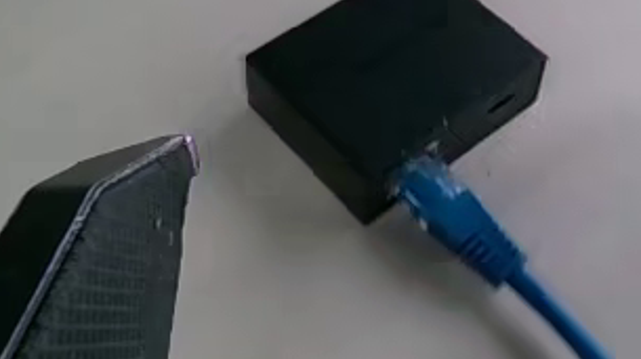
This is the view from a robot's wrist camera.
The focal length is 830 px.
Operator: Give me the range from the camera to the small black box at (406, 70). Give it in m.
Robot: 0.192 m
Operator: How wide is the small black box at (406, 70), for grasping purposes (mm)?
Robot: 59 mm
